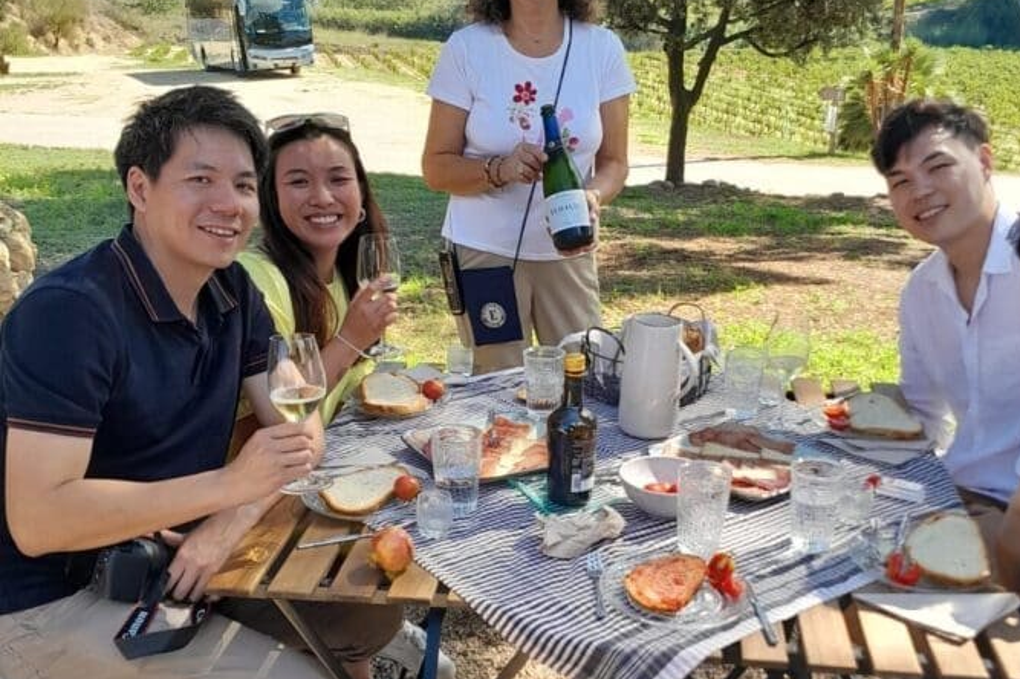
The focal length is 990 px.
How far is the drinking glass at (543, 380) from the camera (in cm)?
258.4
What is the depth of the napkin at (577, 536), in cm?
191.5
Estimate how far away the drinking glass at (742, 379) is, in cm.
264.1
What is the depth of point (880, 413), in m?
2.492
